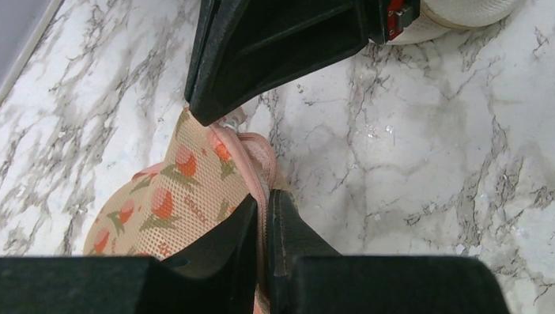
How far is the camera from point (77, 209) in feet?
1.305

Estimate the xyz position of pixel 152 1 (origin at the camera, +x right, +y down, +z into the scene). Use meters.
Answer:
(-0.175, -0.218, 0.478)

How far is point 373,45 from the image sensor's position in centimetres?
34.9

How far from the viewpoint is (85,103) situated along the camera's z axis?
1.483 feet

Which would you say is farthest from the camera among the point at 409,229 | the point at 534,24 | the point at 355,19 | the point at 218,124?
the point at 534,24

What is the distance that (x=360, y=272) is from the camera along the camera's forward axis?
0.033m

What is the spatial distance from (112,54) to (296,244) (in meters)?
0.474

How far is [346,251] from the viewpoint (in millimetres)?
294

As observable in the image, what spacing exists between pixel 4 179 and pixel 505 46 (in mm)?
601

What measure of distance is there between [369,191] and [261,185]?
0.625ft

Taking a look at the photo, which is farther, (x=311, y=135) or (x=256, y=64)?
(x=311, y=135)

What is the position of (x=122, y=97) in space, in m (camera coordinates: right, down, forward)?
(-0.195, -0.075, 0.434)

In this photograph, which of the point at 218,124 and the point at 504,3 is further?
the point at 504,3

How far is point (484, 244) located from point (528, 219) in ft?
0.127

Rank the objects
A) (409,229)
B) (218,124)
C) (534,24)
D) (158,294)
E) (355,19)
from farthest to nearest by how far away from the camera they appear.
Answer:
(534,24) → (409,229) → (218,124) → (355,19) → (158,294)

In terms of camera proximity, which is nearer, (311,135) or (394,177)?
(394,177)

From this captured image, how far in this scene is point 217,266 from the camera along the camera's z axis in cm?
7.0

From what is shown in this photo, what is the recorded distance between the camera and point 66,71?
0.485 m

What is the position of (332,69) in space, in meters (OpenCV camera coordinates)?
(0.057, -0.091, 0.355)

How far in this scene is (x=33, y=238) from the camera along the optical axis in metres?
0.404

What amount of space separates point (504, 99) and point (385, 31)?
0.222 meters

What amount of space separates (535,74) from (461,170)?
0.356 feet

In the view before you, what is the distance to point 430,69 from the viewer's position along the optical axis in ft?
1.057
